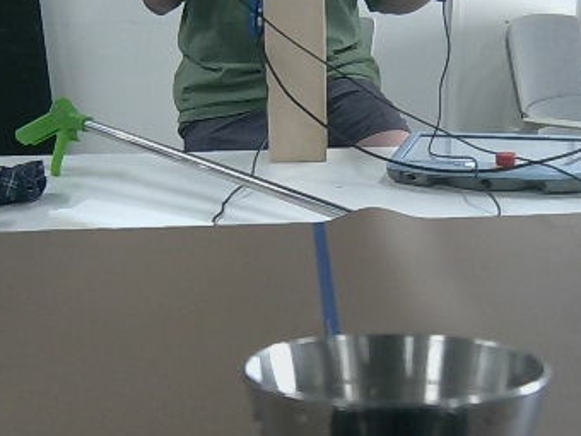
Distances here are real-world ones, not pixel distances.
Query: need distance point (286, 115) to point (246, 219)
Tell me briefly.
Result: ~0.293 m
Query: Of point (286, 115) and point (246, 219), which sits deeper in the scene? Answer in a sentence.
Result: Point (286, 115) is further.
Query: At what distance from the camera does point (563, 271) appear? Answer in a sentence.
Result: The depth is 0.577 m.
